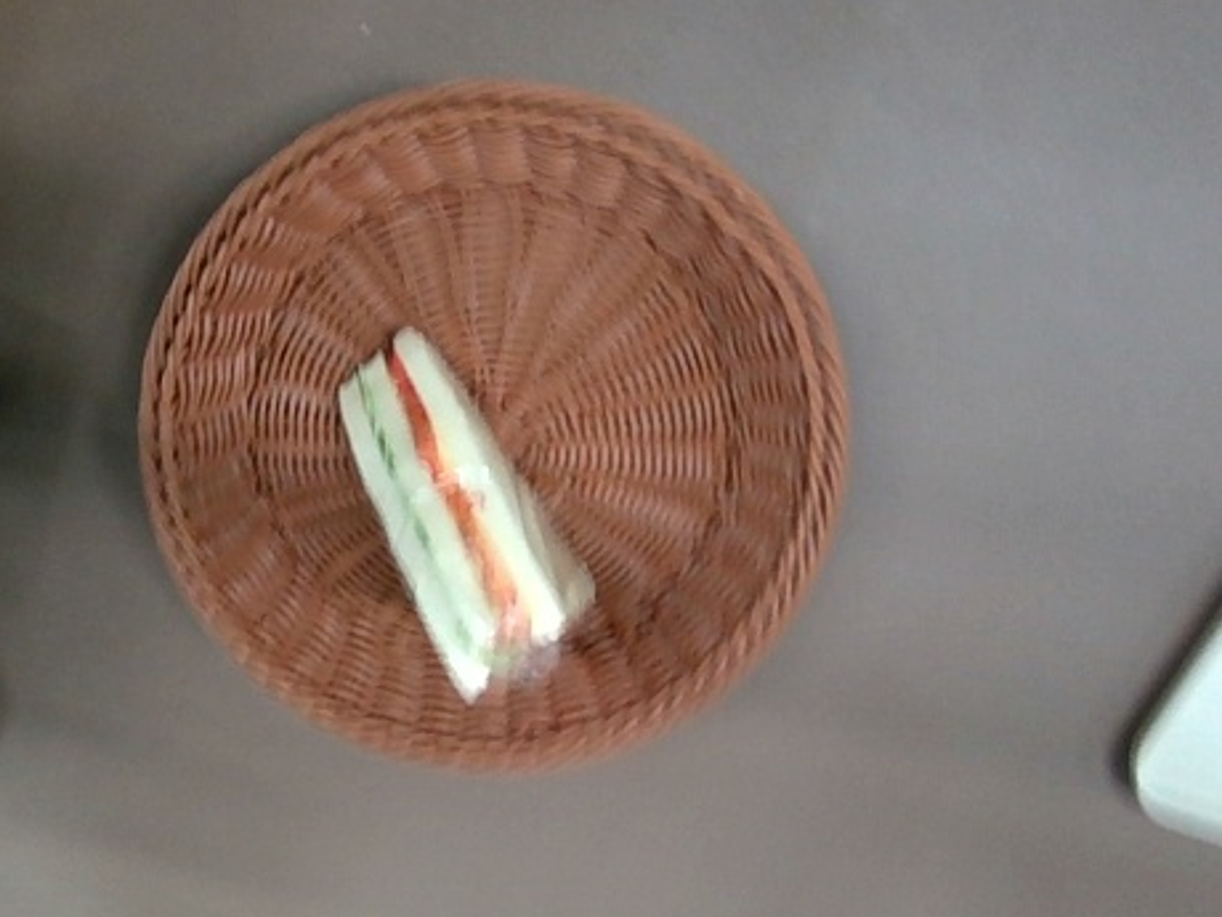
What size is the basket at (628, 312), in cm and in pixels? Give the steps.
Real size: about 29.2 cm
Edges: (142, 426), (846, 426)
Size in the image = 846 - 142 = 704 px
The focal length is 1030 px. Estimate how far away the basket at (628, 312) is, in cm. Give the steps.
Depth = focal length * real size / size in the image = 1030 * 29.2 / 704 = 42.7 cm
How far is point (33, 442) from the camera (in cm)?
48.8
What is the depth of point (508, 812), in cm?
55.3
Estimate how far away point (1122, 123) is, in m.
0.43
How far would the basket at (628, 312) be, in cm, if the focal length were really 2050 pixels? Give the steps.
Depth = focal length * real size / size in the image = 2050 * 29.2 / 704 = 85.0 cm
